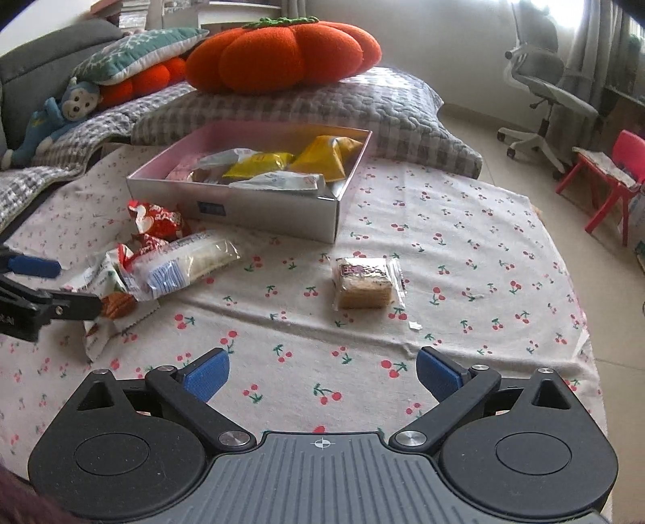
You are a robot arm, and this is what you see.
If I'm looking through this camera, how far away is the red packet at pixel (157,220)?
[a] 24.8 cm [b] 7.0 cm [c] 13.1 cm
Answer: [a] 24.8 cm
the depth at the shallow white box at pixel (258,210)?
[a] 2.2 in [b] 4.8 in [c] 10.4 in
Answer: [c] 10.4 in
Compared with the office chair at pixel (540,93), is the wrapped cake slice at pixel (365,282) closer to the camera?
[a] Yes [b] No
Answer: [a] Yes
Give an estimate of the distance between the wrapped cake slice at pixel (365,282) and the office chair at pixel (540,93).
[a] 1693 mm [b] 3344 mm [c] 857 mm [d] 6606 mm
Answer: [a] 1693 mm
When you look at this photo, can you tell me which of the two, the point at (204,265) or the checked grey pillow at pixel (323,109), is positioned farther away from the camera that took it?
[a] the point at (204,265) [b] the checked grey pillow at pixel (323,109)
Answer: [b] the checked grey pillow at pixel (323,109)
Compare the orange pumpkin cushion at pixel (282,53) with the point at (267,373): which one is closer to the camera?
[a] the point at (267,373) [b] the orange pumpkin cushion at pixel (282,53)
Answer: [a] the point at (267,373)
